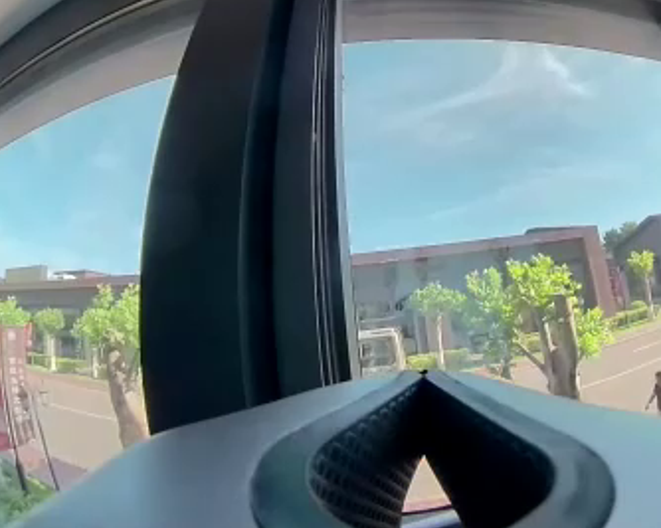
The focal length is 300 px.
Between point (276, 60) and point (394, 384), which is at greater depth? -> Point (276, 60) is further away.
Estimate depth: point (153, 264). Answer in millimetres. -> Point (153, 264) sits about 201 millimetres away.
camera to point (228, 78) distance pls
Answer in millimetres. -> The depth is 214 millimetres.
Say the depth of point (276, 97). Answer in millimetres. -> 230 millimetres or so.
Can you see whether point (240, 228) or point (574, 113) is farther from the camera? -> Point (574, 113) is the more distant one.
